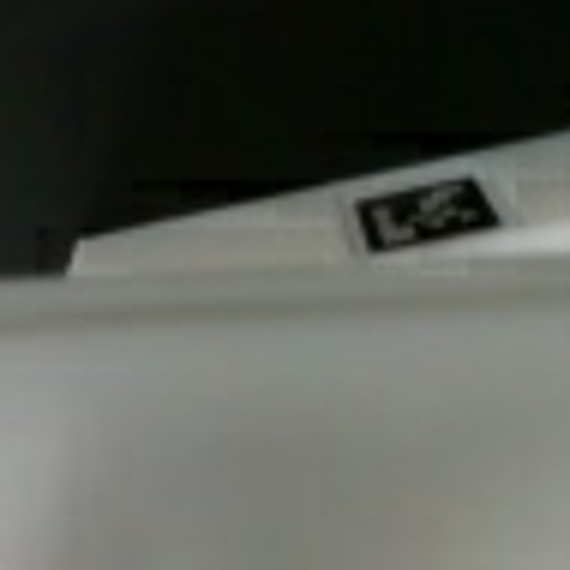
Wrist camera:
> distance camera the spot at pixel (309, 39)
Roughly is fine.
17 centimeters
> What's the z-distance of the spot at pixel (273, 15) from the camera? Roughly is fine.
17 centimeters
> Quick one: depth of the spot at pixel (147, 255)? Roughly is fine.
17 centimeters
